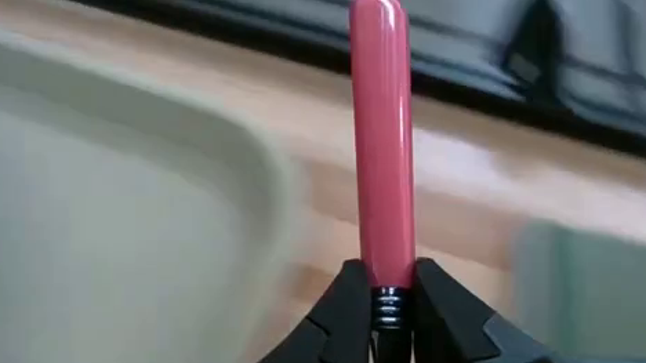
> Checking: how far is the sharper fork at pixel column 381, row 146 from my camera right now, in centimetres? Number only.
9.8
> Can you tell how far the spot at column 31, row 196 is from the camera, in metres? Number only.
0.219
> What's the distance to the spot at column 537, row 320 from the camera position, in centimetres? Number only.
18.8
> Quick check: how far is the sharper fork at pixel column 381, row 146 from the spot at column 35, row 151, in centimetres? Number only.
21.0
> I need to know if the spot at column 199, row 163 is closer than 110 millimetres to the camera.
no
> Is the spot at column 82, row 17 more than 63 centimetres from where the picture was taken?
no
